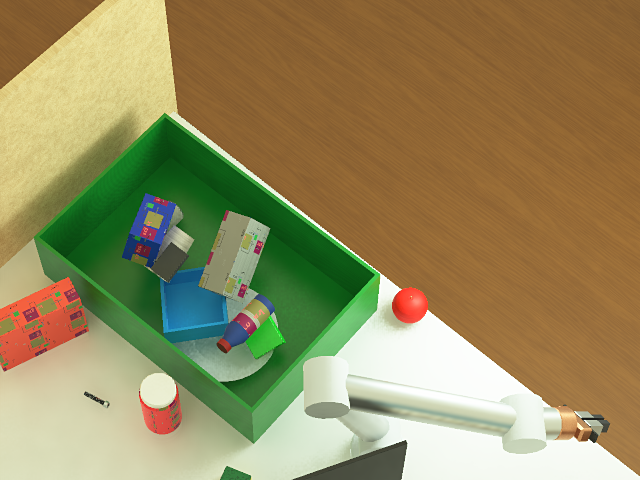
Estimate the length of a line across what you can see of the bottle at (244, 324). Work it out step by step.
Real span ≈ 14.3 cm
Endpoints: (220, 349), (268, 300)
Apparent span = √((268 − 220)² + (349 − 300)²) = 69 px
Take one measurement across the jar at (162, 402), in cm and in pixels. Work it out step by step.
Real span ≈ 7.7 cm
Endpoints: (141, 407), (179, 399)
Apparent span = √((179 − 141)² + (407 − 399)²) = 39 px
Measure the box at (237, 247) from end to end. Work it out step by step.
Real span ≈ 17.1 cm
Endpoints: (220, 295), (249, 217)
Apparent span = √((249 − 220)² + (295 − 217)²) = 83 px
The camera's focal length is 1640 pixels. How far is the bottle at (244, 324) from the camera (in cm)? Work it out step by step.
Depth = focal length × real span ÷ apparent span = 1640 × 14.3 ÷ 69 = 339.9 cm
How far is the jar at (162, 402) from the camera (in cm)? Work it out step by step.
Depth = focal length × real span ÷ apparent span = 1640 × 7.7 ÷ 39 = 323.8 cm
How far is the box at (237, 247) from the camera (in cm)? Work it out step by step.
Depth = focal length × real span ÷ apparent span = 1640 × 17.1 ÷ 83 = 337.9 cm
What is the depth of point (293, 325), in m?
3.48
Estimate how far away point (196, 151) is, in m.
3.54
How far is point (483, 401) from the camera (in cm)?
310.4
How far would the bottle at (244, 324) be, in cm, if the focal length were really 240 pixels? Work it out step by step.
Depth = focal length × real span ÷ apparent span = 240 × 14.3 ÷ 69 = 49.7 cm
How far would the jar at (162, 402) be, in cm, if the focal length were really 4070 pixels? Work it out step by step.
Depth = focal length × real span ÷ apparent span = 4070 × 7.7 ÷ 39 = 803.6 cm
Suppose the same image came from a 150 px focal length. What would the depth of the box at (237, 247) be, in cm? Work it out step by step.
Depth = focal length × real span ÷ apparent span = 150 × 17.1 ÷ 83 = 30.9 cm
